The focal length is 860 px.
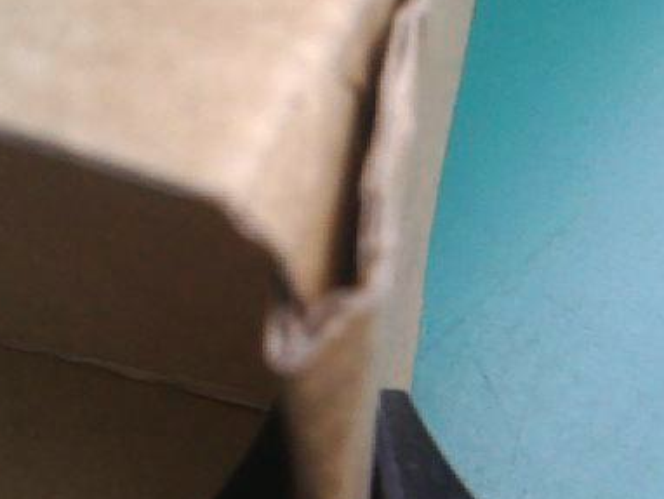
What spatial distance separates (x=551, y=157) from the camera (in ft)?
0.954

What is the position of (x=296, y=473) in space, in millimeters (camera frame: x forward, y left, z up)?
(95, 4, -25)

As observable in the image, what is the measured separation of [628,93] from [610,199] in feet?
0.148

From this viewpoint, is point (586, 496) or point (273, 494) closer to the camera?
point (273, 494)

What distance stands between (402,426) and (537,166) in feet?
0.652

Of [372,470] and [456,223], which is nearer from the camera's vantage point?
[372,470]

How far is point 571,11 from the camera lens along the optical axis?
321 mm

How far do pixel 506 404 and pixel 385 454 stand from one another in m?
0.159

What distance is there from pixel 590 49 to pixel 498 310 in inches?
4.39

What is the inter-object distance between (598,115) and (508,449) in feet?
0.407

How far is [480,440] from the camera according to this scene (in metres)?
0.246

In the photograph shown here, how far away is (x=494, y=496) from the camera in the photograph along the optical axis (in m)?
0.239

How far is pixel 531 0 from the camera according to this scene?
0.323 meters

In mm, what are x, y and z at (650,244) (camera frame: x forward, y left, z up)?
(275, -102, 2)

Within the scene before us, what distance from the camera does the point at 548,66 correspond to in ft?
1.013

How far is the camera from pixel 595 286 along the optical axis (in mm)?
269

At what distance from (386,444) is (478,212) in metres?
0.187

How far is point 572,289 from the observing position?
26.8cm

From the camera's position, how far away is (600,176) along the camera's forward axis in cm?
28.7

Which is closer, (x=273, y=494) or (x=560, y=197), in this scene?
(x=273, y=494)

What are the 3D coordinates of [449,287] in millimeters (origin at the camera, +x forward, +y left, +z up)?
(269, -37, -12)
